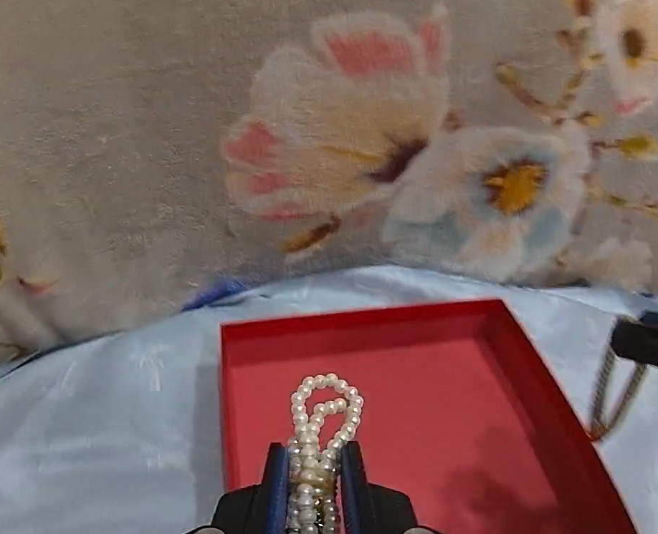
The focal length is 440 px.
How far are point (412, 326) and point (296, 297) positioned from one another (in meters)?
0.107

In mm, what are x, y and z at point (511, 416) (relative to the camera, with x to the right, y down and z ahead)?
(152, 117, 324)

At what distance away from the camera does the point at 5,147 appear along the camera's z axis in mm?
269

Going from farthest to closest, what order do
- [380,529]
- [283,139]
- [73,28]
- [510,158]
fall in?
[510,158] → [283,139] → [73,28] → [380,529]

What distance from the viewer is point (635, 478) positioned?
10.73 inches

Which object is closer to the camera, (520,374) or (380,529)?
(380,529)

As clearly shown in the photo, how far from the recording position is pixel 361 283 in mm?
405

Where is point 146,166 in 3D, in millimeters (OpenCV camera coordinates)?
(-139, -82, 316)

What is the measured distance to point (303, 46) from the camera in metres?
0.284

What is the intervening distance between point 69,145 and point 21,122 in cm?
4.7

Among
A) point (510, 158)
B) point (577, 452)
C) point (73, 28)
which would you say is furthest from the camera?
point (510, 158)

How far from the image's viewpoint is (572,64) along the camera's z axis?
311mm

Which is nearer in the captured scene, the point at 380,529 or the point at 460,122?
the point at 380,529

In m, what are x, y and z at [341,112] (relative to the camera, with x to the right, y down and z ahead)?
(0.010, -0.118, 0.321)

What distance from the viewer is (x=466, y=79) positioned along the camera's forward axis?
31.9 centimetres

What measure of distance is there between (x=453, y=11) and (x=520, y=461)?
33.9cm

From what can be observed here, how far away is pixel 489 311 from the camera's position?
376mm

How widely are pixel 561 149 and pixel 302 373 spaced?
0.316 meters

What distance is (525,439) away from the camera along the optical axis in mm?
304

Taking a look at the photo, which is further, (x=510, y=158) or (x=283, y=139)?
(x=510, y=158)

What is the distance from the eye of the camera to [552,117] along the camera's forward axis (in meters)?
0.343

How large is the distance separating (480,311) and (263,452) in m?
0.222

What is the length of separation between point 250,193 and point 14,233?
21.2 cm
